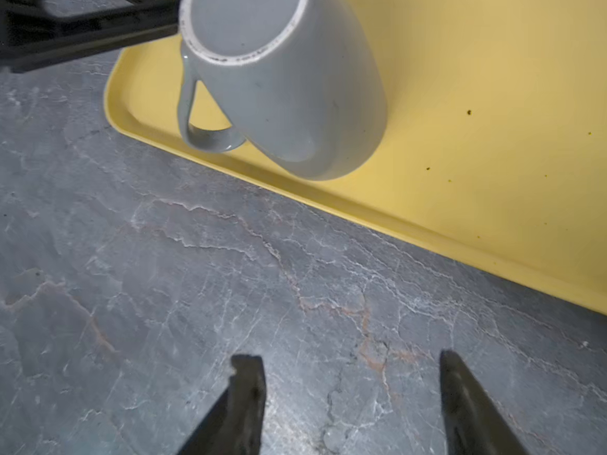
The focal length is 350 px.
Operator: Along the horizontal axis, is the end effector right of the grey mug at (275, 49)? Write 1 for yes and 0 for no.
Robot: 1
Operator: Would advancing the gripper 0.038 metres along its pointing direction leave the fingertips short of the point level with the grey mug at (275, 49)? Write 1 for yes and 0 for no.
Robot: 1
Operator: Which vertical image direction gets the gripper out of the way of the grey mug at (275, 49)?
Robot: down
